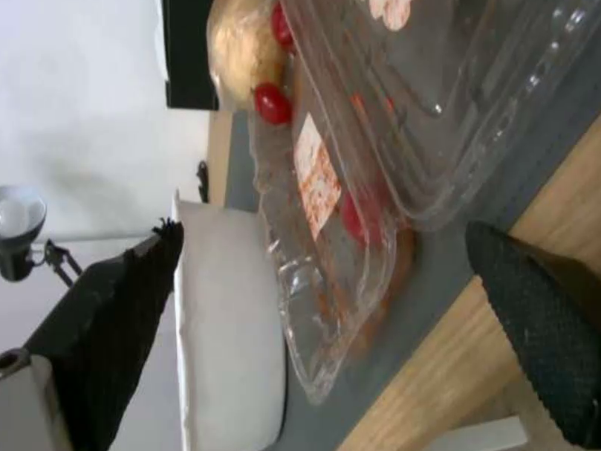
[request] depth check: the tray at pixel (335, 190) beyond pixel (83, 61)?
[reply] no
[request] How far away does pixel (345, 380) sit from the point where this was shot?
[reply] 22.7 cm
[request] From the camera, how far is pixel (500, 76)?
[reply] 11.6 cm
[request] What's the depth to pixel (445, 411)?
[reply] 14.7 cm
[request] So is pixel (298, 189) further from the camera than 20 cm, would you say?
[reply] yes
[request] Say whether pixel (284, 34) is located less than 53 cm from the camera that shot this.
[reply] yes
